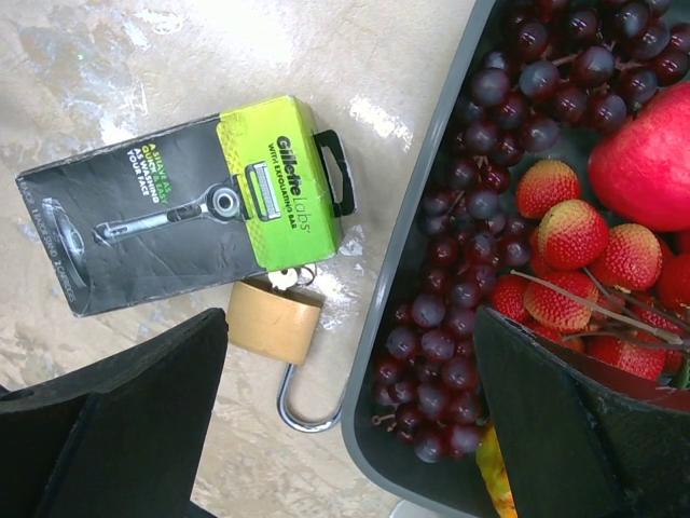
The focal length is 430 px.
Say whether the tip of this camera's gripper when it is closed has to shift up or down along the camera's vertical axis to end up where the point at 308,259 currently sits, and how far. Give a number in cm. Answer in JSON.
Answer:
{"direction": "up", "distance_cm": 2.2}

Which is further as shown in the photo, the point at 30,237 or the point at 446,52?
the point at 30,237

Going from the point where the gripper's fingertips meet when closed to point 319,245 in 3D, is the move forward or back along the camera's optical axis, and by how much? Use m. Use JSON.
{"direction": "forward", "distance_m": 0.107}

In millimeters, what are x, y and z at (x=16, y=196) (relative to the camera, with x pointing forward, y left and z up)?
(316, 254, 52)

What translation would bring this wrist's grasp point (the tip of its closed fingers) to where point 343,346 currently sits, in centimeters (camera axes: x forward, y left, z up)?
(18.0, 0.6, -4.5)

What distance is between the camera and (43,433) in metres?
0.061

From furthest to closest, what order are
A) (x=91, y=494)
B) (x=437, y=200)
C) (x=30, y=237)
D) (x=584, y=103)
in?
(x=30, y=237) → (x=437, y=200) → (x=584, y=103) → (x=91, y=494)

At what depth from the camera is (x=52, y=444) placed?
63 mm

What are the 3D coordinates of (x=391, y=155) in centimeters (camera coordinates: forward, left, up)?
(29.1, -2.6, 7.5)

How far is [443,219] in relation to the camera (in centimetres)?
27.6

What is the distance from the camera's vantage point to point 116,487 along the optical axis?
0.262 feet

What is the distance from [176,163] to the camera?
9.83 inches

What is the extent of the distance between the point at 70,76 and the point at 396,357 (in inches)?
11.59

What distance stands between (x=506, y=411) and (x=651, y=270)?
171mm

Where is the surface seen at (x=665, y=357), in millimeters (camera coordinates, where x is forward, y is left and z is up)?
(262, -195, -58)

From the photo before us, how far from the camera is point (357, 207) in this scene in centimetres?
30.2

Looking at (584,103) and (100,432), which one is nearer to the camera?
(100,432)

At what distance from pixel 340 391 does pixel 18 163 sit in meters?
0.297

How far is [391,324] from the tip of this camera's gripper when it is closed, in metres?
0.134

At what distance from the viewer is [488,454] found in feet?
0.877

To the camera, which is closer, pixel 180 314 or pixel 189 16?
pixel 189 16

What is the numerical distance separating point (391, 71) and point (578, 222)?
5.93 inches

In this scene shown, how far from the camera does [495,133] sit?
236 millimetres

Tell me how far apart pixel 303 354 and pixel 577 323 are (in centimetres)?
18.5

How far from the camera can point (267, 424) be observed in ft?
1.155

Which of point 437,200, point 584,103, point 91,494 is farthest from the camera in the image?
point 437,200

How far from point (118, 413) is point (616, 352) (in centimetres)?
25.7
